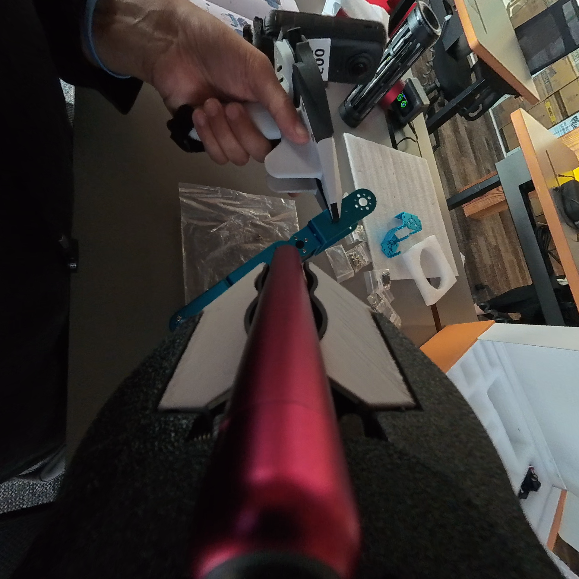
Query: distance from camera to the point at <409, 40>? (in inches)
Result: 15.1 in
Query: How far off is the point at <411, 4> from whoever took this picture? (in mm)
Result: 1848 mm
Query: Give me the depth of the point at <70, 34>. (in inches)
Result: 7.3 in
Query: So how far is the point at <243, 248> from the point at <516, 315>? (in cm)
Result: 220.9 cm
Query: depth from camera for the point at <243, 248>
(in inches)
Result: 13.2 in
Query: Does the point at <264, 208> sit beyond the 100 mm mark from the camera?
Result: yes
